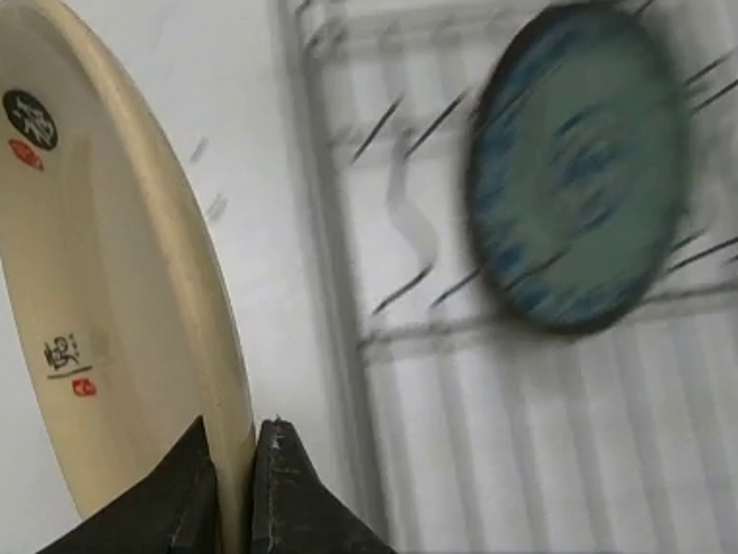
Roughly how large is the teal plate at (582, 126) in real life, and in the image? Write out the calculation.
Actual span ≈ 14.2 cm
Edges: (580, 2), (580, 332)
Apparent span = 332 - 2 = 330 px
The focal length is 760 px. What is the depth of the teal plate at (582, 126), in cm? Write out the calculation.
Depth = focal length · actual span / apparent span = 760 · 14.2 / 330 = 32.7 cm
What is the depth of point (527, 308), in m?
0.359
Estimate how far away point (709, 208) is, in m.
0.417
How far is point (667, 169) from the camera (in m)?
0.294
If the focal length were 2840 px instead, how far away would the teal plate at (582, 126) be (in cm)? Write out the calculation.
Depth = focal length · actual span / apparent span = 2840 · 14.2 / 330 = 122.2 cm
